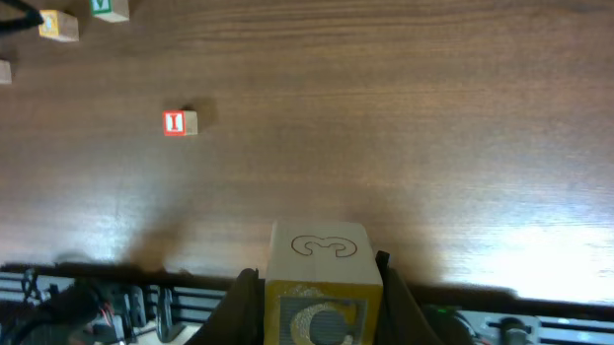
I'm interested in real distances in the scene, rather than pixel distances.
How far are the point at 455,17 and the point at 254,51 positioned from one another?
0.754ft

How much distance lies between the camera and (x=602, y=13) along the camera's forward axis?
31.8 cm

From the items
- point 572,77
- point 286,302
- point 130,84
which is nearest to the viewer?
point 286,302

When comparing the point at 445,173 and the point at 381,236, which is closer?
the point at 445,173

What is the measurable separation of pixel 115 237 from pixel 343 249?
0.491 m

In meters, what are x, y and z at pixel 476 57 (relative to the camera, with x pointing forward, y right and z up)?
(0.345, 0.182, 0.124)

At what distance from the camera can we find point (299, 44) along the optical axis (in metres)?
0.378

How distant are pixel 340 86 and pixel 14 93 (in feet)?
1.596

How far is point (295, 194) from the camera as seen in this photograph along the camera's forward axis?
1.342 feet

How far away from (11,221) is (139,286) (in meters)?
0.257

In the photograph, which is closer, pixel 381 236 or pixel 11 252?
pixel 381 236

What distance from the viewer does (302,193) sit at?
407 mm

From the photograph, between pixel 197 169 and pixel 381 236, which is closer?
pixel 381 236

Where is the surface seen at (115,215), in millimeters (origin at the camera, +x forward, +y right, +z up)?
(467, -283, -64)

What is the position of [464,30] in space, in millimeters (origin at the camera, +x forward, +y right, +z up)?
(343, 169, 153)

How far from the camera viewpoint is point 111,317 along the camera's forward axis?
18.30 inches

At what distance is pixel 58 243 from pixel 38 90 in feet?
0.781

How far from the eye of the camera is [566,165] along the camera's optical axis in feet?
1.133

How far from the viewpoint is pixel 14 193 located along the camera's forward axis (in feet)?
1.633

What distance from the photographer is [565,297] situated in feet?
1.204

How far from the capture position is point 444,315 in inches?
14.01

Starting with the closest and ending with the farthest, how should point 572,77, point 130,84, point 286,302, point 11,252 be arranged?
point 286,302 → point 572,77 → point 130,84 → point 11,252

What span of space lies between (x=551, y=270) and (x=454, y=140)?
184 millimetres
